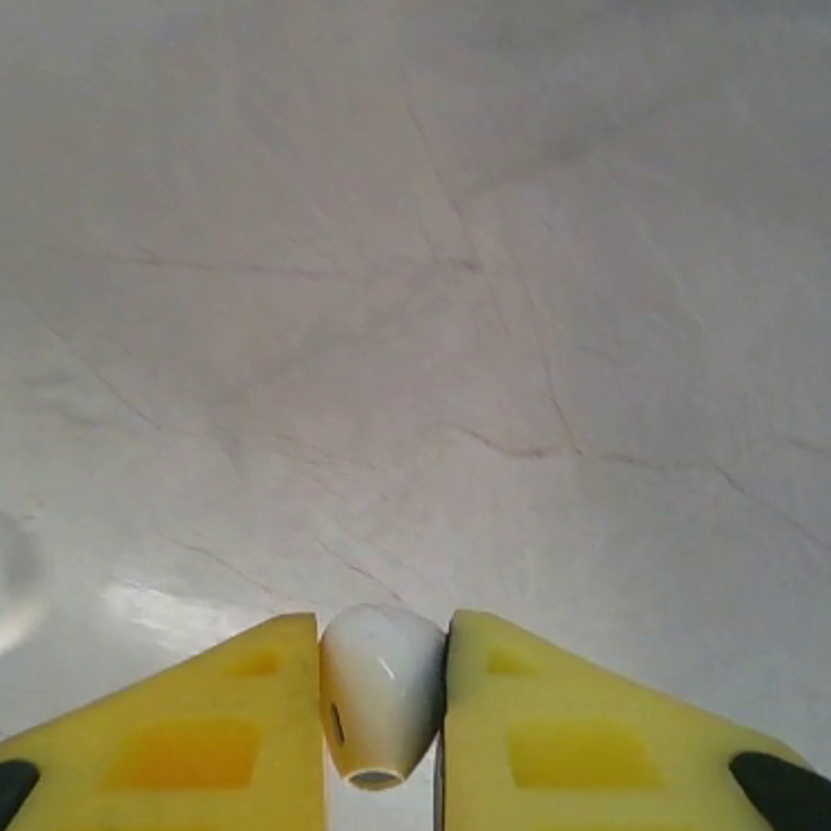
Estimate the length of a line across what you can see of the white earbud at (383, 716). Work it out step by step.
Physical size ≈ 1.7 cm
Edges: (383, 606), (383, 787)
Size in the image = 787 - 606 = 181 px
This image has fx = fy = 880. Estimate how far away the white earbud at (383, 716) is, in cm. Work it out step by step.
Depth = focal length * physical size / size in the image = 880 * 1.7 / 181 = 8.3 cm
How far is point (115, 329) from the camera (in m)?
0.271
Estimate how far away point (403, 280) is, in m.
0.248
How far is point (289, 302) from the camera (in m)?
0.256
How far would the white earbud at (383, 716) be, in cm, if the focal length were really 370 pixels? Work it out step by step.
Depth = focal length * physical size / size in the image = 370 * 1.7 / 181 = 3.5 cm
